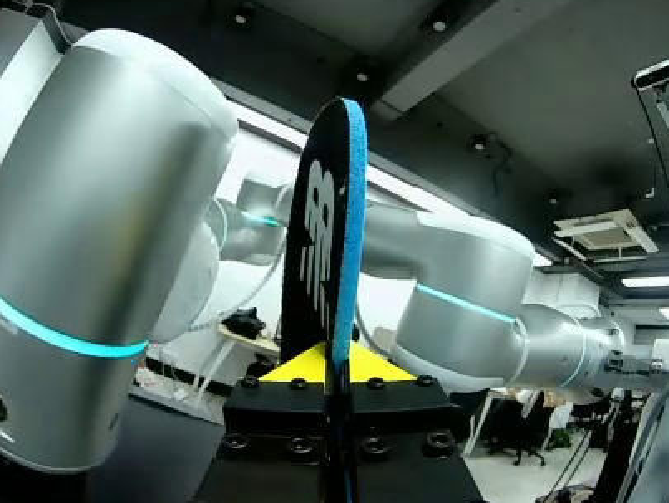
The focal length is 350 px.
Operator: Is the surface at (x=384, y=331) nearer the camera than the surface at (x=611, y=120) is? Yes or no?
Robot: No.
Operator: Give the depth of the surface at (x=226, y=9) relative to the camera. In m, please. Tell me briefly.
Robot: 2.51 m.
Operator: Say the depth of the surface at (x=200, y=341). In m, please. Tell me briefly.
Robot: Depth: 2.89 m.
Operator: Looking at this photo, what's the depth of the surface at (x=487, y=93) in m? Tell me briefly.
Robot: 2.69 m.
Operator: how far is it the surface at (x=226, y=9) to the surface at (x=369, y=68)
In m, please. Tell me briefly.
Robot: Estimated: 1.47 m.
